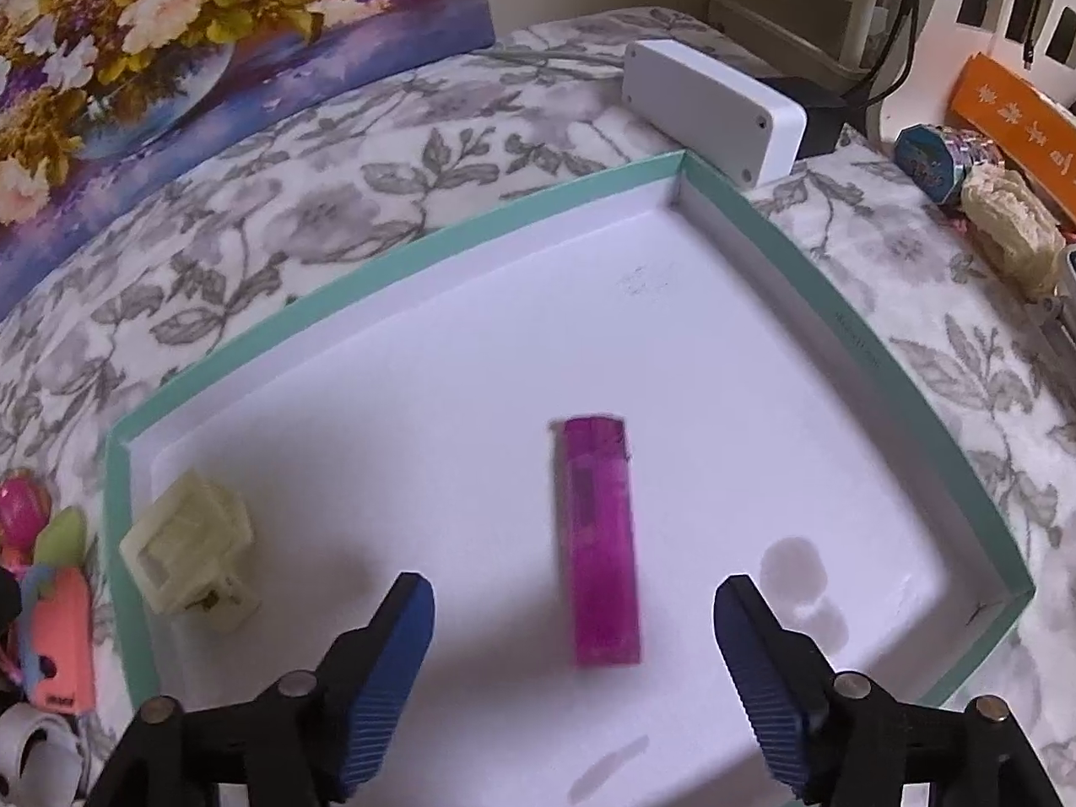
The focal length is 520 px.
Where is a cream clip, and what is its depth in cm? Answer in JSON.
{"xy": [185, 550], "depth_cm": 14.4}
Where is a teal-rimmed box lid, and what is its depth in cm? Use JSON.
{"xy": [830, 322], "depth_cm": 17.6}
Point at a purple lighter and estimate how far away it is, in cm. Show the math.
Position in the image: (598, 538)
Edges: (587, 415), (604, 667)
Apparent span = sqrt((604 - 587)^2 + (667 - 415)^2) = 253 px
Actual span ≈ 7.9 cm
Depth = focal length * actual span / apparent span = 520 * 7.9 / 253 = 16.2 cm
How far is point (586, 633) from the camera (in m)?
0.15
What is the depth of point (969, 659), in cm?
11.9
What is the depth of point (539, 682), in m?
0.15
